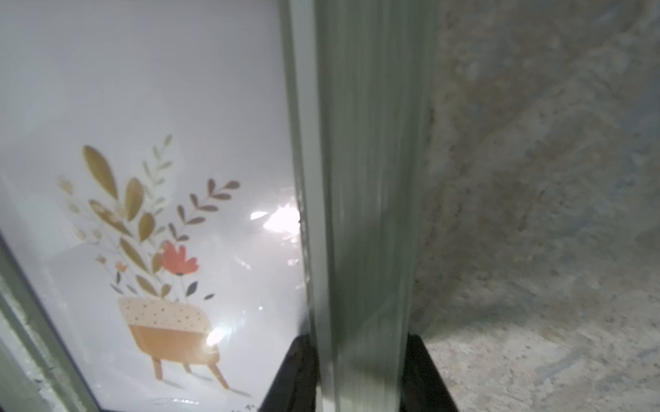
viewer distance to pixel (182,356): 4.6 in
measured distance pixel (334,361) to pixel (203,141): 2.6 in
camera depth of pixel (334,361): 3.7 in
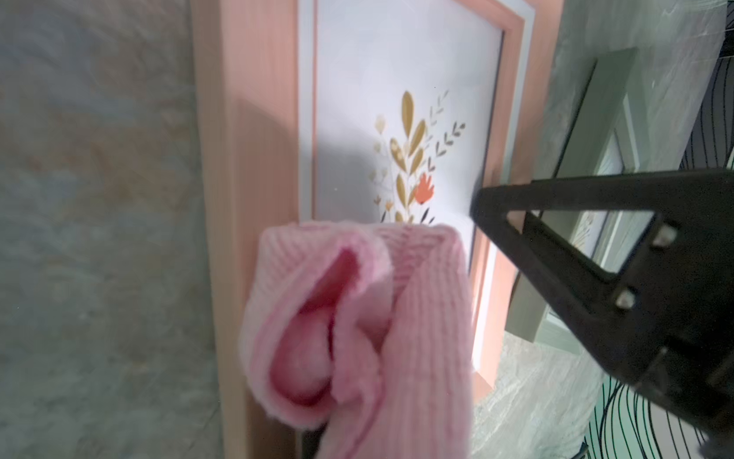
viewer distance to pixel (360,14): 3.5 in
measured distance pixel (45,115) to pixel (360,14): 3.1 in
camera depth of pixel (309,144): 3.3 in
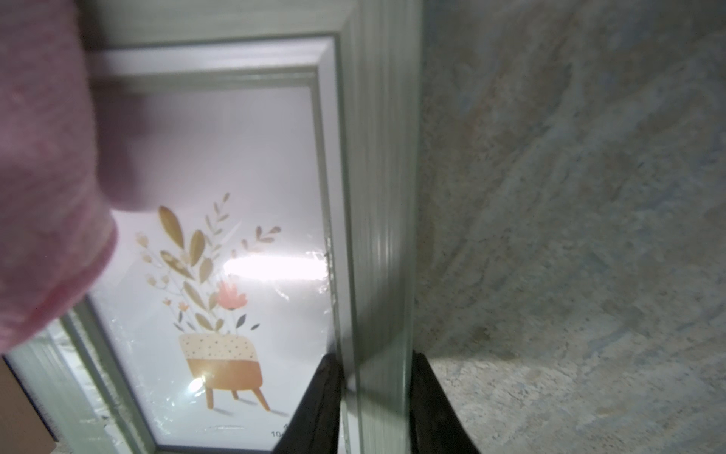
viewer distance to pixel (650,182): 2.8 in
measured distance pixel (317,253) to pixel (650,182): 3.9 in
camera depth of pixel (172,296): 3.6 in
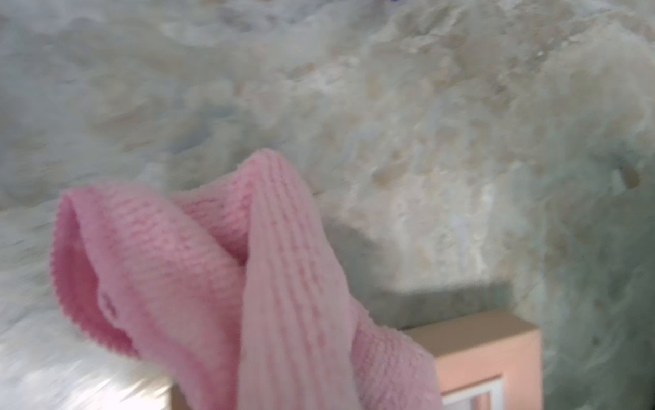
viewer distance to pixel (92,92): 4.0 in
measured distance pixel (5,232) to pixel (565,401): 9.5 in
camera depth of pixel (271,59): 4.8 in
